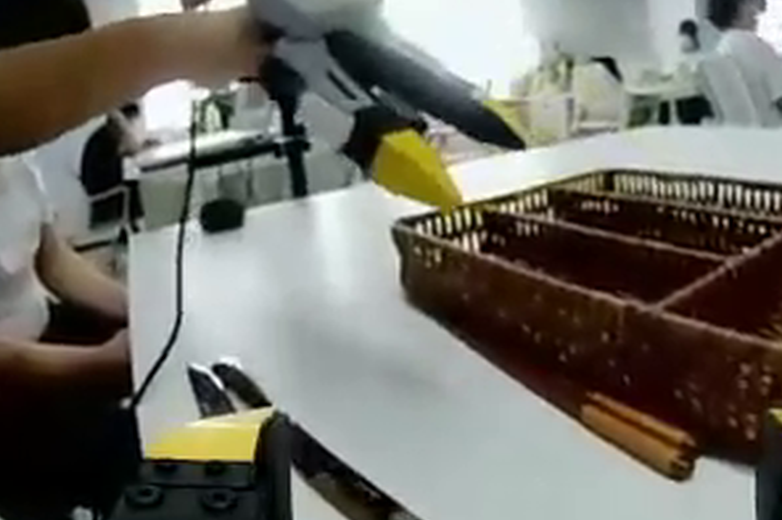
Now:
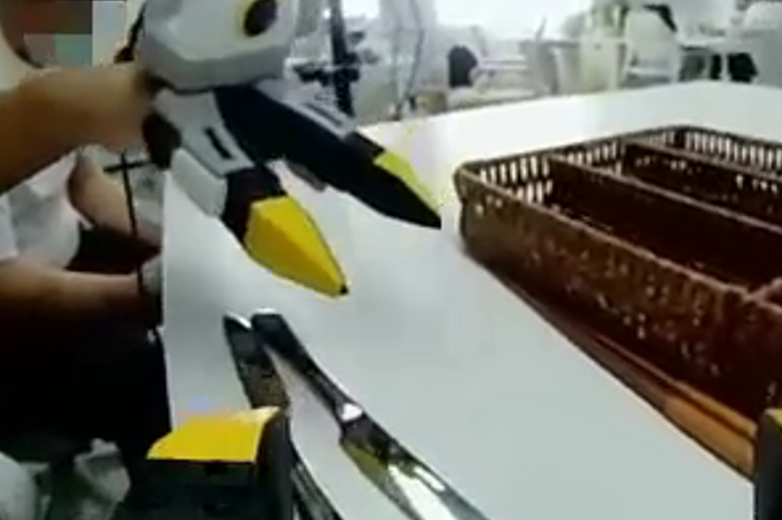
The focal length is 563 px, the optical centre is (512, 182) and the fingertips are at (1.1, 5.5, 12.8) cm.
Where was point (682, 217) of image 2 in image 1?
[605, 250]
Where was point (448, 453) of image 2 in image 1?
[384, 463]
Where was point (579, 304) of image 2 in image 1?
[507, 335]
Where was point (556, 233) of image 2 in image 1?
[480, 272]
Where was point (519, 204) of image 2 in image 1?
[449, 250]
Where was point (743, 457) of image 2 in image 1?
[663, 458]
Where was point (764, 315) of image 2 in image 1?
[661, 323]
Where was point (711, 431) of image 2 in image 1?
[628, 435]
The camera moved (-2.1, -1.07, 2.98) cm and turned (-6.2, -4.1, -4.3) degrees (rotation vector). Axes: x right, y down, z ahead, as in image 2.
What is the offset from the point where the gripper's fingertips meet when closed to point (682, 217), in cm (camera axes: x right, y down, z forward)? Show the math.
In image 1: (605, 250)
Lens distortion: too large to triangulate
Estimated depth ≈ 32.8 cm
Right of the camera ≈ 10.3 cm
Down from the camera ≈ 2.2 cm
From the fingertips = (right, down, depth) − fingertips = (10.3, 2.2, 32.8) − (1.1, 5.5, 12.8) = (9.2, -3.3, 20.0) cm
Would closing now pinch that exact spot? no
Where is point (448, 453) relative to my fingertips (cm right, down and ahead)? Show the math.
In image 1: (384, 463)
Lens distortion: too large to triangulate
Estimated depth ≈ 19.5 cm
Right of the camera ≈ -2.4 cm
Down from the camera ≈ 10.3 cm
From the fingertips = (right, down, depth) − fingertips = (-2.4, 10.3, 19.5) − (1.1, 5.5, 12.8) = (-3.5, 4.8, 6.7) cm
Would closing now pinch that exact spot? no
